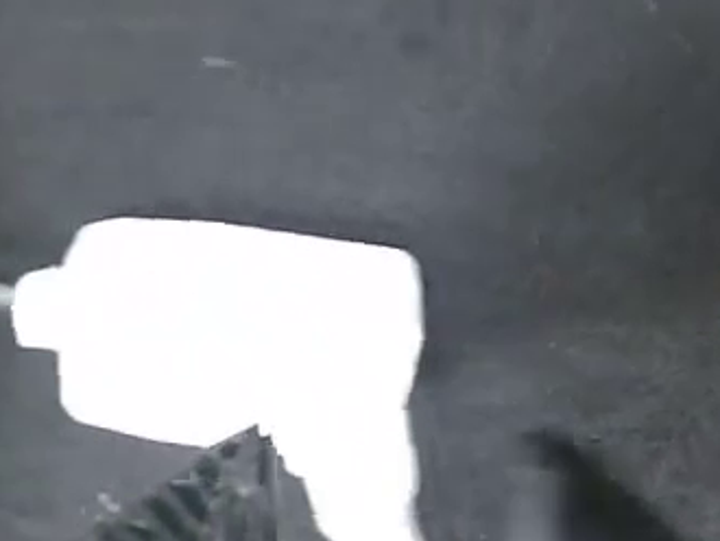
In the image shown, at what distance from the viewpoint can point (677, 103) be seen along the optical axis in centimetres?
13.8

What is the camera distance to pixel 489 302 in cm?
15.7

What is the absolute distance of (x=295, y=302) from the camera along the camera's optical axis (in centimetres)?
14.1

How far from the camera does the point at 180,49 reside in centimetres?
13.7

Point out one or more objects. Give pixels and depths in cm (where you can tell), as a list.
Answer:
- white stub [369, 524]
- white outlet socket [236, 341]: 14.0 cm

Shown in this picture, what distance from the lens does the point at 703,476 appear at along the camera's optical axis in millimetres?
173

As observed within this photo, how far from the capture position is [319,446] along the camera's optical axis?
14.6 cm

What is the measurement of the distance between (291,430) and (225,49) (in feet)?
0.180

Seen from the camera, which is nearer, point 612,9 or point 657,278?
point 612,9

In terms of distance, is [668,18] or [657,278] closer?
[668,18]

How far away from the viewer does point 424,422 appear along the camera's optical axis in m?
0.170

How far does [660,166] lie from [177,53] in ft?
0.228

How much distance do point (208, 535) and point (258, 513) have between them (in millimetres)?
15

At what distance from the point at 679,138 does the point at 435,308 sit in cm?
4.4

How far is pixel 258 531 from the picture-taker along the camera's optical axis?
122 mm

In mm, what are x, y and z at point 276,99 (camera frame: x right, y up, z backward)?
(-12, 24, -140)

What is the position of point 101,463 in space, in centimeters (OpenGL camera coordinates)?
(-4.7, -3.5, -18.0)
